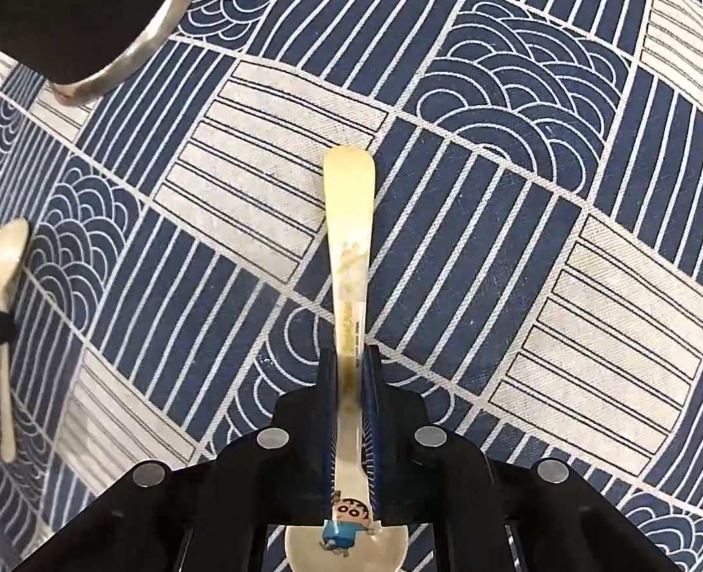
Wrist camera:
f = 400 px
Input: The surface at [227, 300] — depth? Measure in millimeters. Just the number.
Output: 149
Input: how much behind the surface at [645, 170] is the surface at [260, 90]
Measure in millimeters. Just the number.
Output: 31
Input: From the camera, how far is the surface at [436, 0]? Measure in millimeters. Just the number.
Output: 138
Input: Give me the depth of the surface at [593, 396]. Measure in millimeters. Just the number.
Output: 121
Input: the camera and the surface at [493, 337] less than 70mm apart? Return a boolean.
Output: false
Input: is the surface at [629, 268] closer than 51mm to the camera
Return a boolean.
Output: false
